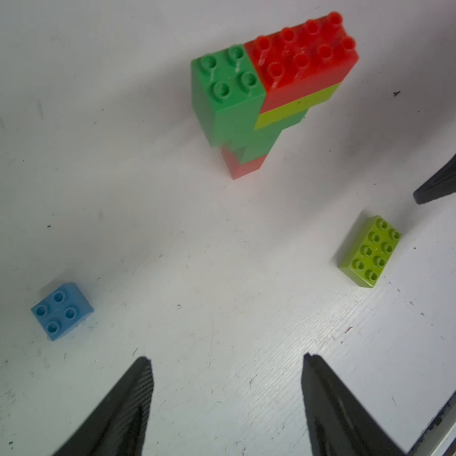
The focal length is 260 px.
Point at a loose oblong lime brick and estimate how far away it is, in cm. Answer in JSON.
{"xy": [369, 253], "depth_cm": 25.7}
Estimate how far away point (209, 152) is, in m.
0.273
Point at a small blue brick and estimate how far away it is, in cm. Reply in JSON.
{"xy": [63, 310], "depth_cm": 21.1}
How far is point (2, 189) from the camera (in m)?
0.241
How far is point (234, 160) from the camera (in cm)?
24.0
